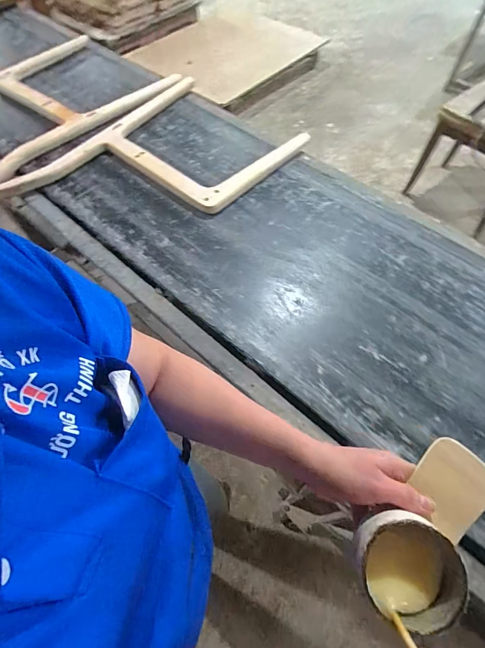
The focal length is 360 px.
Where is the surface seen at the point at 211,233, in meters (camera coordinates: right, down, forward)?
(-0.078, -0.230, 0.906)

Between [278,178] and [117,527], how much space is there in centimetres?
96.4

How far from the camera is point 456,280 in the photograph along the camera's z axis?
2.808ft

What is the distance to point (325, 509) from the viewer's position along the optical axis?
108.7 cm

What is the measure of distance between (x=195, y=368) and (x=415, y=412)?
0.48 meters

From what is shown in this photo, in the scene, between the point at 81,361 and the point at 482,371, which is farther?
the point at 482,371

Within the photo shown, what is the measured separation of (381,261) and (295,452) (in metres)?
0.64

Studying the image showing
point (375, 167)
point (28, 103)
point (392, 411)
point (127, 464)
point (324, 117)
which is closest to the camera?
point (127, 464)

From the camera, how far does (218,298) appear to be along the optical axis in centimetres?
81.1

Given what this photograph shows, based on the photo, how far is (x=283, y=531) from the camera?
1.21 meters

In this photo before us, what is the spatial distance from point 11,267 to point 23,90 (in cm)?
122.2

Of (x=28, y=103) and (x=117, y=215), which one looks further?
(x=28, y=103)

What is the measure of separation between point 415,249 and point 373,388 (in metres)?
0.40

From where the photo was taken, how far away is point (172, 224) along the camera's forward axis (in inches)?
35.88

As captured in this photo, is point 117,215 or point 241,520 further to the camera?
point 241,520

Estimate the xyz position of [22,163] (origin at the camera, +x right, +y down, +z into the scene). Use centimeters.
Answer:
(-61.8, -45.1, 99.3)

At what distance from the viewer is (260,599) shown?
1136 millimetres

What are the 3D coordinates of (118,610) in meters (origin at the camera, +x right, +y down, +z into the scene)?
(-0.080, 0.184, 0.236)

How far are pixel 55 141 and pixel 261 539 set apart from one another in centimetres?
140.2

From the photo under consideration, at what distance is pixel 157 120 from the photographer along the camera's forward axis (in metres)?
1.10

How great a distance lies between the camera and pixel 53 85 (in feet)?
3.68

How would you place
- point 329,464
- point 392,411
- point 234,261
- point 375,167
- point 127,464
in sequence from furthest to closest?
point 375,167 > point 234,261 > point 392,411 > point 329,464 > point 127,464

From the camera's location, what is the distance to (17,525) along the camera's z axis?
18.0cm
